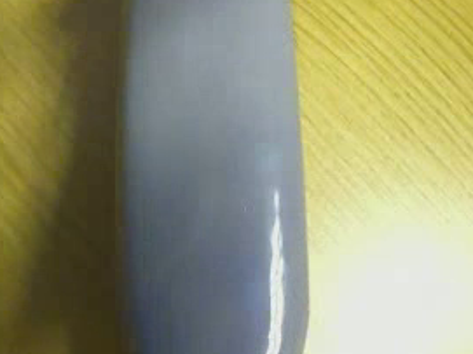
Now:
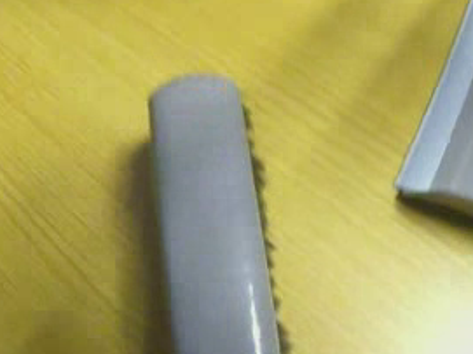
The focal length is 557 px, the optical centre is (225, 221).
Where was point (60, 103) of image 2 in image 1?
out of view
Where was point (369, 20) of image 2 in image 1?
out of view
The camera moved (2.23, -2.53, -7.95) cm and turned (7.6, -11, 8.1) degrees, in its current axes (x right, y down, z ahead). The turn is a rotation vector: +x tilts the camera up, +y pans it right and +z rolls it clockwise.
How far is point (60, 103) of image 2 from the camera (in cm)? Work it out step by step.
Match in image 1: out of view, so can't triangulate
Estimated depth: about 26.5 cm
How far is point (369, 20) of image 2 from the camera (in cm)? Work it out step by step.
Match in image 1: out of view, so can't triangulate
Estimated depth: about 27.0 cm
